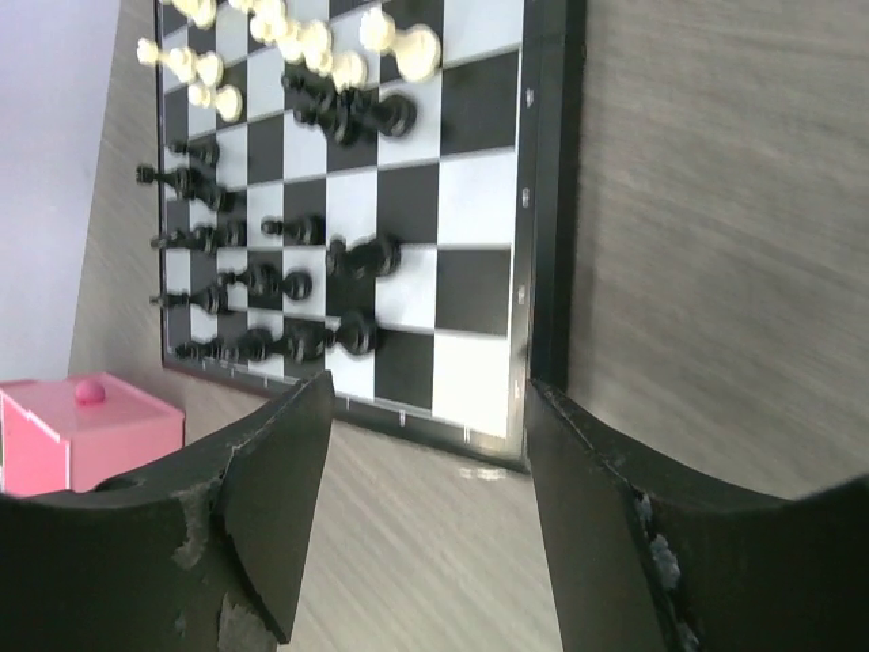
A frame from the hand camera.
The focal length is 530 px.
Input: Measured horizontally, which side edge of the photo is a shorter distance from the pink box located at (76, 448): left or right?
Output: left
Input: Sorting the image centre and the pink box located at (76, 448) by x ascending, which comes first, the centre or the object?
Output: the object
